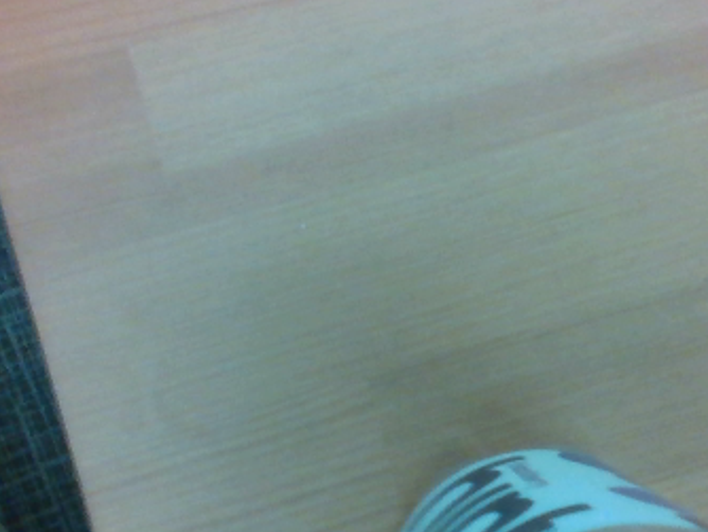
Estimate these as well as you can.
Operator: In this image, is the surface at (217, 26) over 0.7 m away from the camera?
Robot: No
